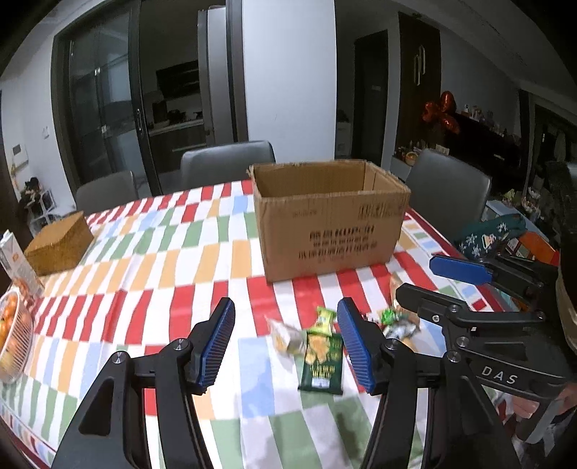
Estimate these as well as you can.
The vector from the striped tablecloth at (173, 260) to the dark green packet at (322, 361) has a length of 33 cm.
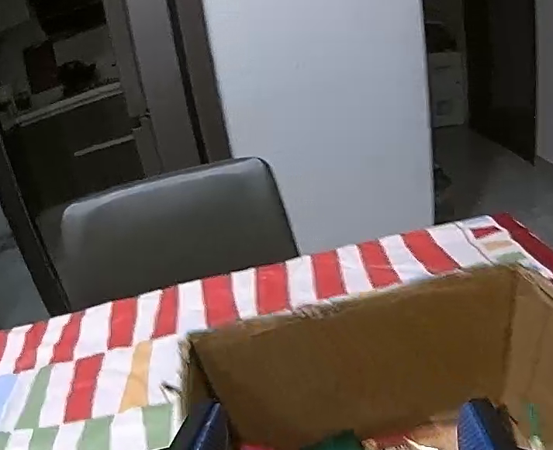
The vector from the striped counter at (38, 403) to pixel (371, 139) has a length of 115 cm.
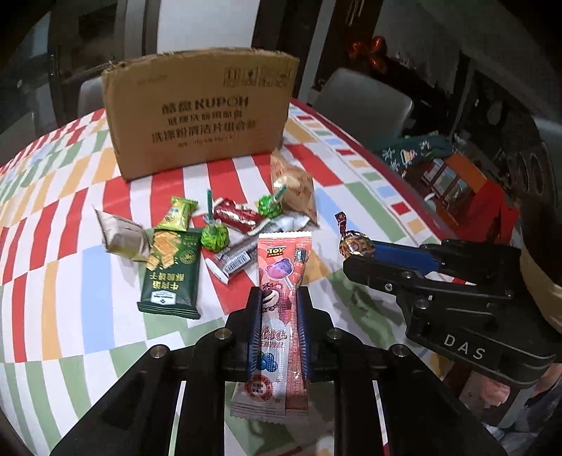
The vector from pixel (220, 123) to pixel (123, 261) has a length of 19 cm.
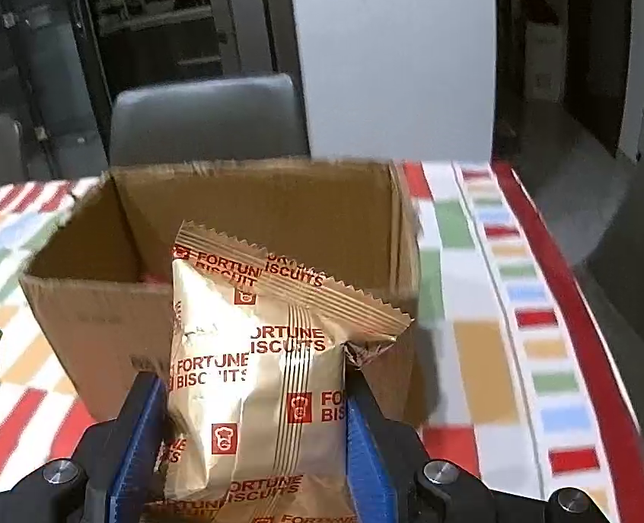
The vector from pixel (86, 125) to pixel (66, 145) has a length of 14 cm.
